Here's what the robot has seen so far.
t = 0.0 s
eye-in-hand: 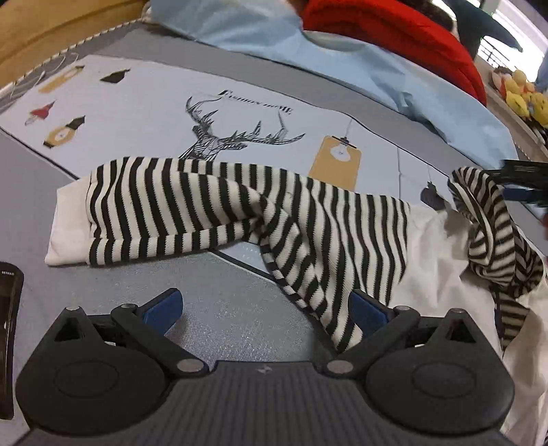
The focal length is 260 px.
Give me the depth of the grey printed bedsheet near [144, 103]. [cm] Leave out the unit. 33.3
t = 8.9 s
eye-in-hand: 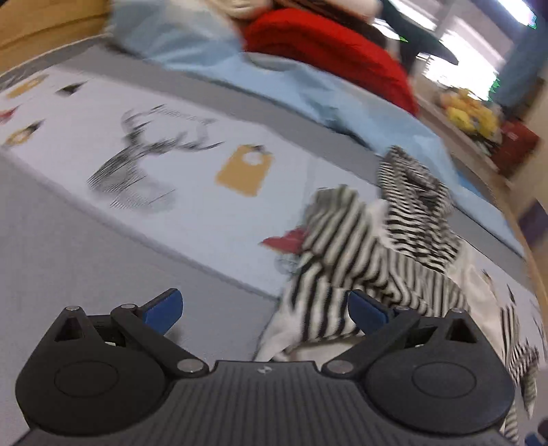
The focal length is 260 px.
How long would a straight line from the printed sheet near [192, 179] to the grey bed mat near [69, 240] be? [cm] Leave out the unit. 17.8
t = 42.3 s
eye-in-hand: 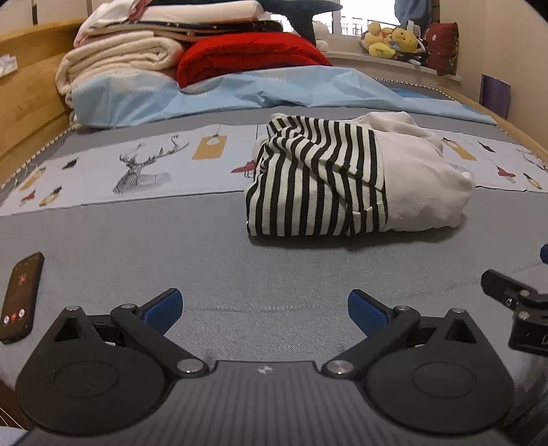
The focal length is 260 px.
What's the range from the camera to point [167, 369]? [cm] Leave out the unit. 5.8
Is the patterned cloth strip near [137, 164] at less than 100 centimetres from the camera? Yes
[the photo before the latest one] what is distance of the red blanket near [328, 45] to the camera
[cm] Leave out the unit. 52.6
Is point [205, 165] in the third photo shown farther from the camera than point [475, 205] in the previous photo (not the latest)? No
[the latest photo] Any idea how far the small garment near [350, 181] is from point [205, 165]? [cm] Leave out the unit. 29.5
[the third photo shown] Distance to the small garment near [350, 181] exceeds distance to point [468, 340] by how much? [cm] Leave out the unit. 19.6
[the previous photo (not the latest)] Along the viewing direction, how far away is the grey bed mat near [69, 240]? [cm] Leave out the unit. 21.1
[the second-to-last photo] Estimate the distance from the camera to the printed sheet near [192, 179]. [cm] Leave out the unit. 32.6
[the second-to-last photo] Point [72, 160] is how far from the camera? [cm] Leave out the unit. 27.0
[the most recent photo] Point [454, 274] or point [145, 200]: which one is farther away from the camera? point [145, 200]
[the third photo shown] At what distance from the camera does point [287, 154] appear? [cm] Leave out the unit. 28.9
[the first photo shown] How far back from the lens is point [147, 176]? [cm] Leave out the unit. 20.0
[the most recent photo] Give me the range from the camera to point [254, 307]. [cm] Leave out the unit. 23.6
